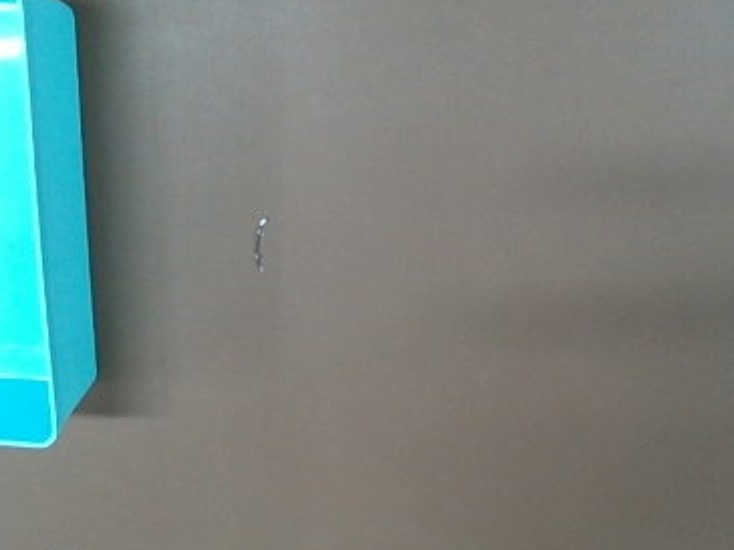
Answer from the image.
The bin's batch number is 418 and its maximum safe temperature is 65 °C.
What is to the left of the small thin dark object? A plastic bin is to the left of it.
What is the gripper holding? No gripper can be seen, and nothing in view is being held.
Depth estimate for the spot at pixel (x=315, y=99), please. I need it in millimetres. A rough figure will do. Approx. 589 mm
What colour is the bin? Bright turquoise
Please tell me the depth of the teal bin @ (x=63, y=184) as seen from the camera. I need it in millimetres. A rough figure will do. Approx. 572 mm
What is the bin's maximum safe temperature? The bin's maximum safe temperature is 65 °C.
